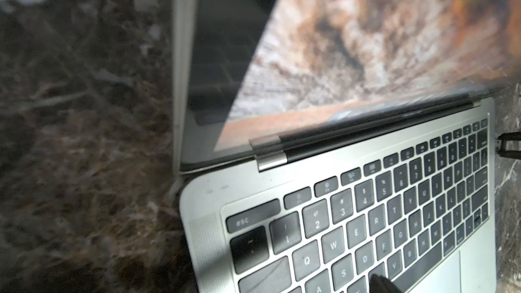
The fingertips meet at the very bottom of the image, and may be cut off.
To be in line with the small black receiver at column 498, row 144, the fingertips should slide 0.23 meters right.
The axial distance from the jaws to the small black receiver at column 498, row 144 is 0.16 meters.
